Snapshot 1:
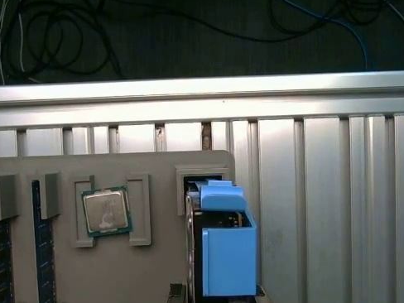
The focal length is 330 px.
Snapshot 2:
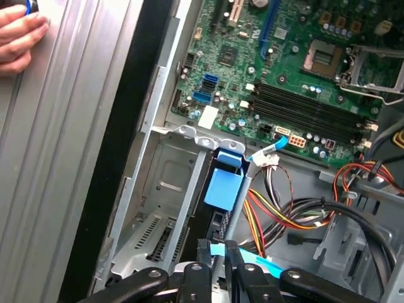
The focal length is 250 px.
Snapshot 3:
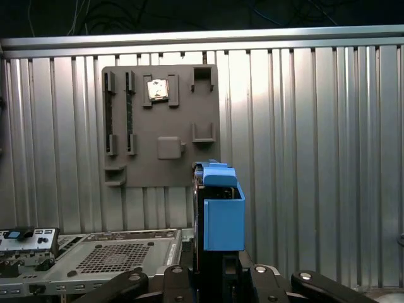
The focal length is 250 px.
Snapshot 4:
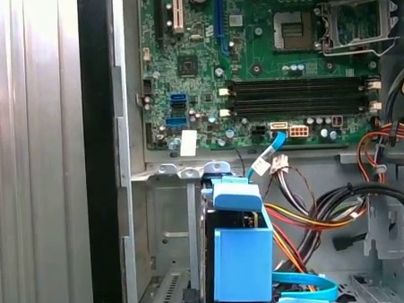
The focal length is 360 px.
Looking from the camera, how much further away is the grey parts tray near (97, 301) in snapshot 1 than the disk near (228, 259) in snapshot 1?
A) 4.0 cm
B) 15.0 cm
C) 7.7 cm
B
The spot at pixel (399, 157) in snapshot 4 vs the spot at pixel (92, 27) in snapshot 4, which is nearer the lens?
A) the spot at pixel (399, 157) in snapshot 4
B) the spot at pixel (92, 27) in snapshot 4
B
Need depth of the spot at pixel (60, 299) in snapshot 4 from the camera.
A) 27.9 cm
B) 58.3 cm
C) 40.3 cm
C
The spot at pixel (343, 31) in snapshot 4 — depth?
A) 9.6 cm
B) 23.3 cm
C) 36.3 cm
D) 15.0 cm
C
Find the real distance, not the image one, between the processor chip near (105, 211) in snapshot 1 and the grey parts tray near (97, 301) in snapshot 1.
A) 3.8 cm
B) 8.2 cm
B
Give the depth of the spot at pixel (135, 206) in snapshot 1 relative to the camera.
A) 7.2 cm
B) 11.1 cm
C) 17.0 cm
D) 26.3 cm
D
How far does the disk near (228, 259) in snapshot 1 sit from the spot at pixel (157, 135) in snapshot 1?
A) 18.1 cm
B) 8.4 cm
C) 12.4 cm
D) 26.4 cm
A
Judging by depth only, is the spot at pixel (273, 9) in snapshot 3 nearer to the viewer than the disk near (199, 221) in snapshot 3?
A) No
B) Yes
A
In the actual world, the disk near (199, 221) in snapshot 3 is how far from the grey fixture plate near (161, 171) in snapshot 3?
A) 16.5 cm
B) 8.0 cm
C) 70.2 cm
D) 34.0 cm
D
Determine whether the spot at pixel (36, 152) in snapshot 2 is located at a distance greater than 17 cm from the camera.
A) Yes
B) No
A
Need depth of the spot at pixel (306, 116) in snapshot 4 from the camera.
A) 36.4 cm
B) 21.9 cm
A
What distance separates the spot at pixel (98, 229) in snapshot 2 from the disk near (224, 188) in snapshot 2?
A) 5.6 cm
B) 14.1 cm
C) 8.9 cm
C
